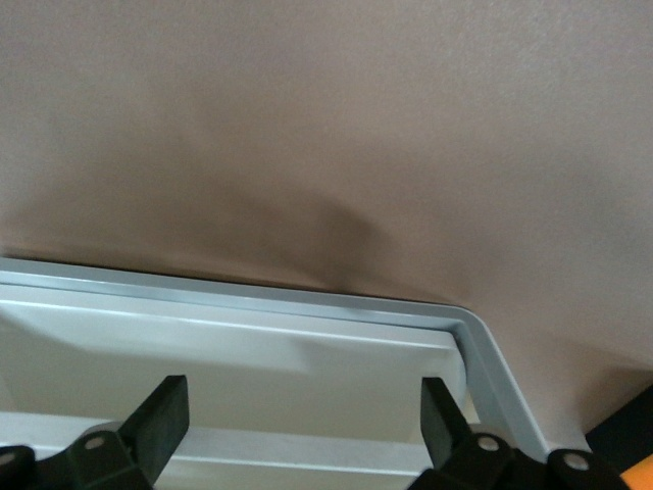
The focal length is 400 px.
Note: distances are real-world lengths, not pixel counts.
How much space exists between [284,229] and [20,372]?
0.163 metres

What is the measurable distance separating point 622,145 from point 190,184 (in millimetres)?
193

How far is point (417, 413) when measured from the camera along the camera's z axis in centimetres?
23.4

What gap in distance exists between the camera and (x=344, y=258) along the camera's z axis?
204mm

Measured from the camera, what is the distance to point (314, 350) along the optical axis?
204mm

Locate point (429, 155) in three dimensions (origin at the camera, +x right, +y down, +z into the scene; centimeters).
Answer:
(4.4, -4.1, 17.4)

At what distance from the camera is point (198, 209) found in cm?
19.2

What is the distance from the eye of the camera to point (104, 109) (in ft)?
0.551

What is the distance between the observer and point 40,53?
157 mm

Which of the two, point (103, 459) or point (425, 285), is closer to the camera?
point (103, 459)

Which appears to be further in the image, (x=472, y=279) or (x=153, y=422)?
(x=472, y=279)

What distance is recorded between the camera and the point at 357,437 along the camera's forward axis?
0.246 m

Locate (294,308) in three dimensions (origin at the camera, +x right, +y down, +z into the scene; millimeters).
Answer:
(-18, 30, 203)

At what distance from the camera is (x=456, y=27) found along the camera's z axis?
0.483ft

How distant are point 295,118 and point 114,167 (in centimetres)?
8.8

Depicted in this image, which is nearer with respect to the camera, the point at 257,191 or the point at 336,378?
the point at 257,191

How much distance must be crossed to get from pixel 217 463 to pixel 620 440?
0.859ft

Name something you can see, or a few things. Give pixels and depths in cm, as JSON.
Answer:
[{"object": "lowest drawer", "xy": [256, 362], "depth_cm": 20.9}]
